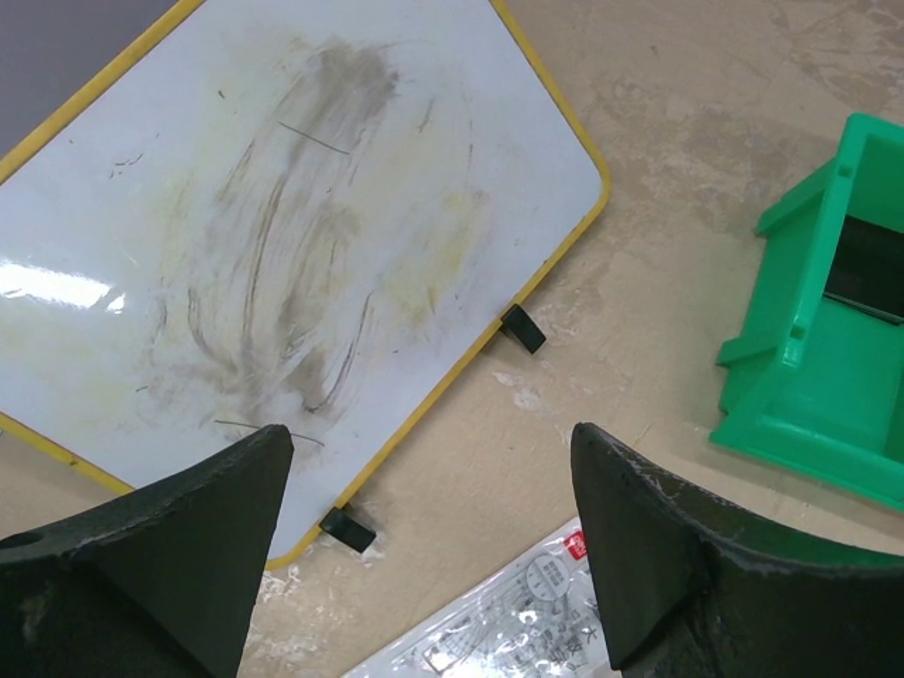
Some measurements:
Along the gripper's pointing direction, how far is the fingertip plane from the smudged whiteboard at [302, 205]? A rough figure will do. Looks like 14cm.
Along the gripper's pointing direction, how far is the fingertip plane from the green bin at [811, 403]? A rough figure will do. Looks like 11cm.
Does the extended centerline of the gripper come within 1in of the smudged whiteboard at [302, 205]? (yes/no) No.
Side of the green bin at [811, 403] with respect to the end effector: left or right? My answer: right.
